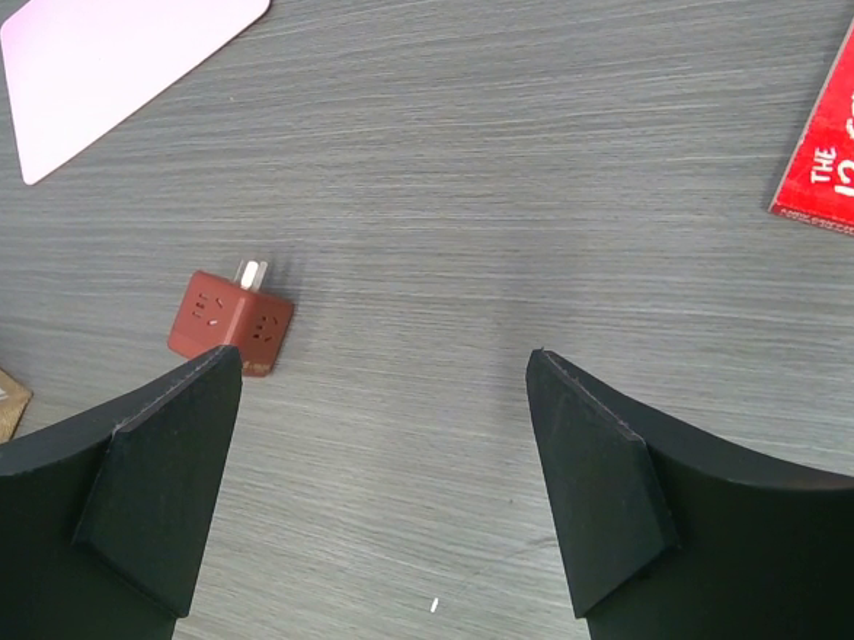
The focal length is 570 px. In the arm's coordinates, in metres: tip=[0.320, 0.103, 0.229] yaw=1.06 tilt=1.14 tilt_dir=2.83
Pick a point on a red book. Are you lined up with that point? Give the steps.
Red book: pixel (819, 146)
Going straight down, the gripper lands at: (530, 395)
Gap right in the image ≈ 0.157 m
Gap up in the image ≈ 0.122 m
Image right, in the arm's axes = (cos(yaw), sin(yaw)) = (cos(1.06), sin(1.06)) = (0.489, 0.872)
Image up, in the arm's axes = (-sin(yaw), cos(yaw)) = (-0.872, 0.489)
Move = gap right × image right + gap up × image up = 0.157 × (0.489, 0.872) + 0.122 × (-0.872, 0.489) = (-0.030, 0.197) m
New position = tip + move = (0.320, 0.103) + (-0.030, 0.197) = (0.290, 0.300) m
Length of the move = √((-0.030)² + 0.197²) = 0.199 m
Lined up (within 0.02 m)? 0.199 ≥ 0.02, so no
